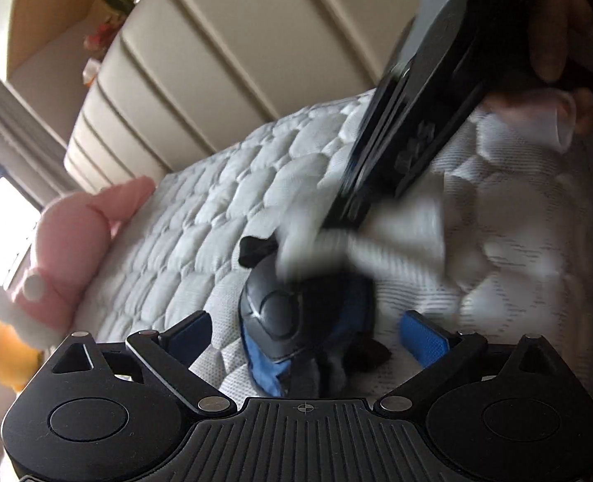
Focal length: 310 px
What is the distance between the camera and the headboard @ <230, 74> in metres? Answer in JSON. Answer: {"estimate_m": 0.425}
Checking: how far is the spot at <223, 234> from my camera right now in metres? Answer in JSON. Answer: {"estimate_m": 0.322}
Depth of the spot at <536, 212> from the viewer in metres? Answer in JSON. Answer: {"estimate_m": 0.131}
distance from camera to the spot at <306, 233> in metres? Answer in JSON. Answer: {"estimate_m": 0.159}
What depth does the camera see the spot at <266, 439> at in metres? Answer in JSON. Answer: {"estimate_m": 0.050}
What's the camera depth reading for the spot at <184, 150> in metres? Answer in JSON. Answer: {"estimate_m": 0.624}
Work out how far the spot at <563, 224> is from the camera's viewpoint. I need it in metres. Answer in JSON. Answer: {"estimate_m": 0.119}
